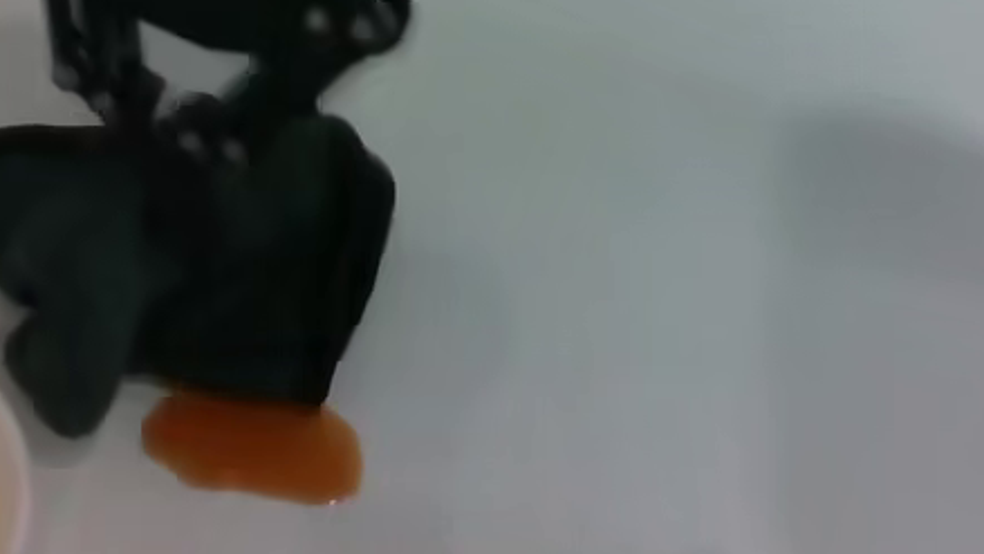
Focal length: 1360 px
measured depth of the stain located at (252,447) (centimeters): 31.1
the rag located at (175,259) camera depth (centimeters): 30.4
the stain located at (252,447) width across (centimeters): 2.1
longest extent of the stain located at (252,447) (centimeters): 4.9
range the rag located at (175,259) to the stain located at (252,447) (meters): 0.047
